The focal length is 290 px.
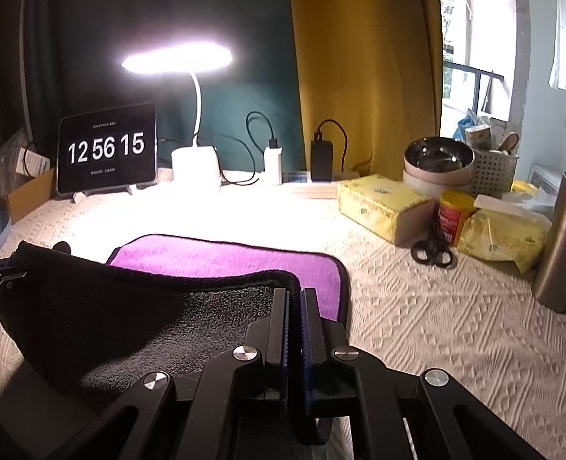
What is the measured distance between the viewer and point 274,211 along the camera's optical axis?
463 millimetres

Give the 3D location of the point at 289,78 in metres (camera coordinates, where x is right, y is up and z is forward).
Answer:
(0.011, 0.279, 0.482)

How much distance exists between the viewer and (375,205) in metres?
0.376

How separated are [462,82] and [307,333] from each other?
249.4cm

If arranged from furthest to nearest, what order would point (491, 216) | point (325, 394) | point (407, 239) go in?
point (407, 239) > point (491, 216) > point (325, 394)

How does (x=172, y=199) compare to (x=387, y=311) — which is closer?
(x=387, y=311)

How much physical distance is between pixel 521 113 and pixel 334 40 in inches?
81.66

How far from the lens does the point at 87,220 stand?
439 millimetres

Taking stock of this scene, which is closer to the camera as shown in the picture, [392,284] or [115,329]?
[115,329]

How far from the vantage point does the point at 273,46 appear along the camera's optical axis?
17.59 inches

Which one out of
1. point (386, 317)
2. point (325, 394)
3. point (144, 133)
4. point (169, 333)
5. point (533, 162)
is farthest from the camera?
point (533, 162)

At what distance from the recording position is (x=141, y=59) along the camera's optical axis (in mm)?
309

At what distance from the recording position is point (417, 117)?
45.3 cm

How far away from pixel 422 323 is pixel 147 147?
0.574m

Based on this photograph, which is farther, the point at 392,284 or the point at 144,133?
the point at 144,133

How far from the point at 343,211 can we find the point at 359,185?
50 mm

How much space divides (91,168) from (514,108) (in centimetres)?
246.6

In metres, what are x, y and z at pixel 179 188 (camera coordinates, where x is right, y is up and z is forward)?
(-0.202, 0.080, 0.537)

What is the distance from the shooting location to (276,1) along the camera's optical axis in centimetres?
39.6

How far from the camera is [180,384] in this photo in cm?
6.9

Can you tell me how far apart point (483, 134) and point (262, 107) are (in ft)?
1.321

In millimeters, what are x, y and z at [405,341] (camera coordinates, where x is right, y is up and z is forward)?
(112, -104, 236)

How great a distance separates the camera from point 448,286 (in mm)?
292
